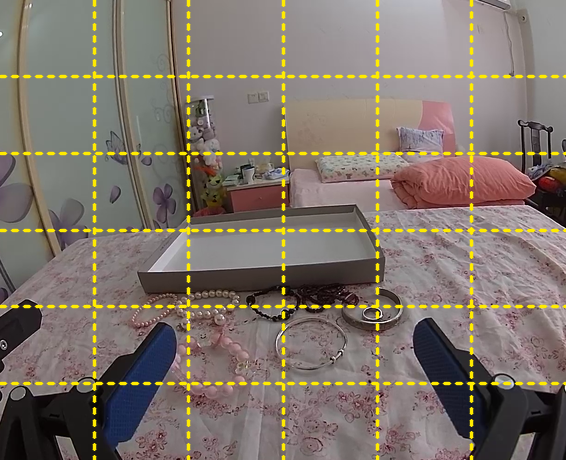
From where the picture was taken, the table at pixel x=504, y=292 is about 0.26 m away.
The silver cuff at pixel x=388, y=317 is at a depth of 0.27 m.
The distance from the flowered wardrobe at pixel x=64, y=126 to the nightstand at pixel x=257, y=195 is 1.41 m.
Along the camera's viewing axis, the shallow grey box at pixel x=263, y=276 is 0.33 m out.
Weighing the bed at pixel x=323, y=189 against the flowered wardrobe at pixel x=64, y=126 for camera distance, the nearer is the flowered wardrobe.
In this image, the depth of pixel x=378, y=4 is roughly 1.77 m.
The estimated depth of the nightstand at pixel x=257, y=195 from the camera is 2.09 m.
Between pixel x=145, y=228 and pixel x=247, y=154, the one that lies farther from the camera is pixel x=247, y=154.
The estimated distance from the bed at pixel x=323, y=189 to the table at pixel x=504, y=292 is 1.54 m.
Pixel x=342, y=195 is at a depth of 1.63 m.
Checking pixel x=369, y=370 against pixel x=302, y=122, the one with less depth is pixel x=369, y=370.
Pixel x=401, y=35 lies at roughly 1.87 m from the camera.
